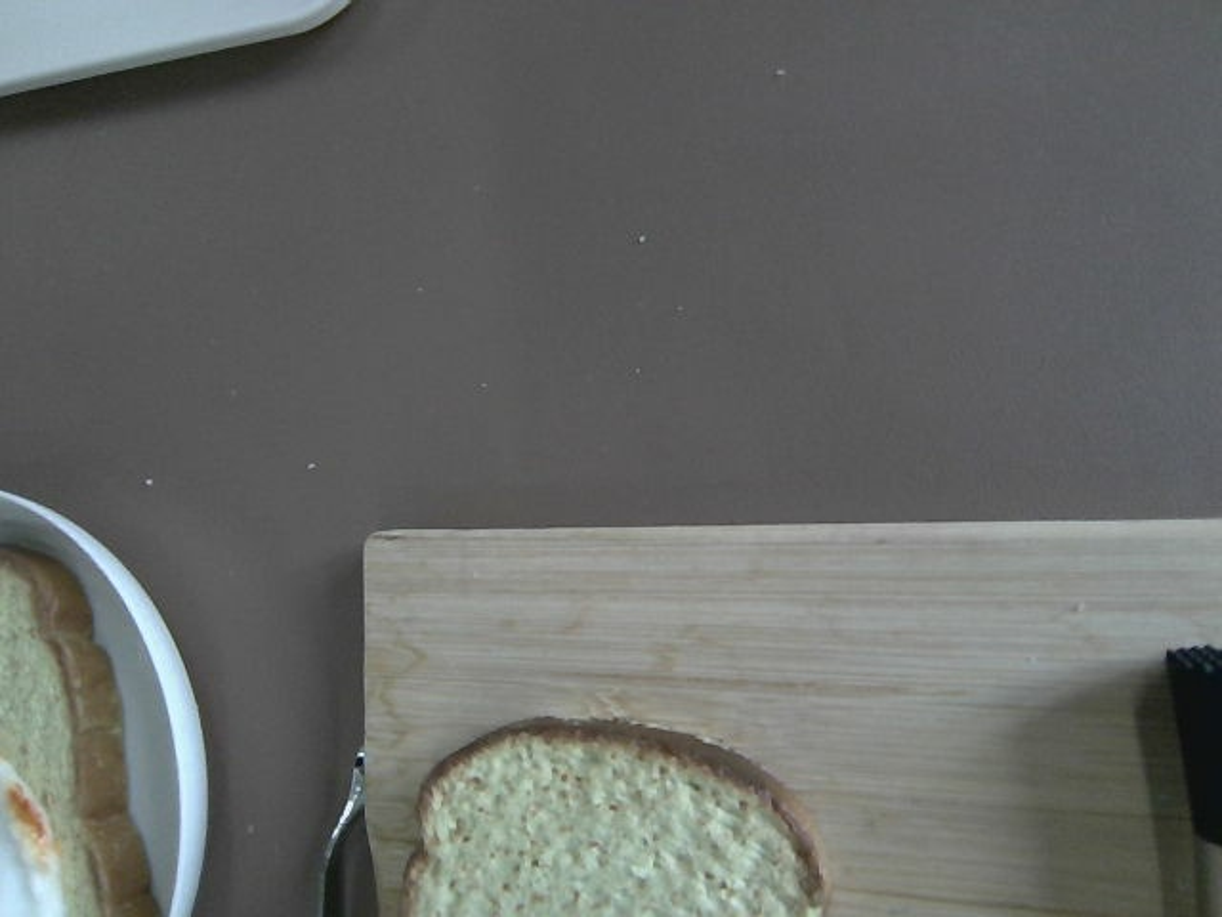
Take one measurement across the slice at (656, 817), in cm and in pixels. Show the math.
Actual span ≈ 9.5 cm
Edges: (421, 817), (806, 817)
Span in pixels = 806 − 421 = 385 px
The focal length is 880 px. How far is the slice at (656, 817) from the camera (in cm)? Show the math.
Distance from the camera = focal length × actual span / span in pixels = 880 × 9.5 / 385 = 21.7 cm
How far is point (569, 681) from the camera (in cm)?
23.5
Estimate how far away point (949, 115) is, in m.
0.232
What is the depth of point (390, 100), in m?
0.283
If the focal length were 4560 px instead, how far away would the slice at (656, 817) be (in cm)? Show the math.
Distance from the camera = focal length × actual span / span in pixels = 4560 × 9.5 / 385 = 112.5 cm
